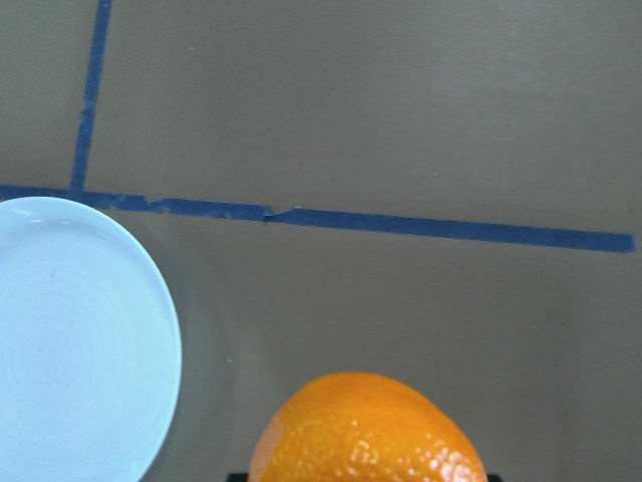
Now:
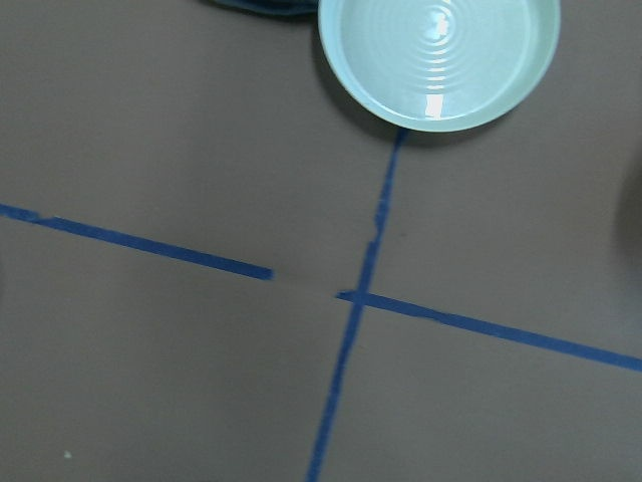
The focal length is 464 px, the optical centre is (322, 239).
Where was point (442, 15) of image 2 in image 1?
out of view
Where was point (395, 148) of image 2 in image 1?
out of view
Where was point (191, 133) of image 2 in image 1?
[495, 66]
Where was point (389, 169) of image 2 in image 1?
out of view
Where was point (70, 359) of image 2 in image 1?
hidden
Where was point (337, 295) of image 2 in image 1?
out of view
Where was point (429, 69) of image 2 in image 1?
out of view
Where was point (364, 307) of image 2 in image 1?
out of view
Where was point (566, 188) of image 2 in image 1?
out of view
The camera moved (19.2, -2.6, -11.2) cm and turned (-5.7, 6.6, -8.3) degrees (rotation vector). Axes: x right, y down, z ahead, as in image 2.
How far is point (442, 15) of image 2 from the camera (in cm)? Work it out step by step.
Same point in image 1: out of view, so can't triangulate
Depth ≈ 37.9 cm
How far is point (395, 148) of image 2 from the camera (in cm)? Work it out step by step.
Same point in image 1: out of view, so can't triangulate
Depth ≈ 37.8 cm
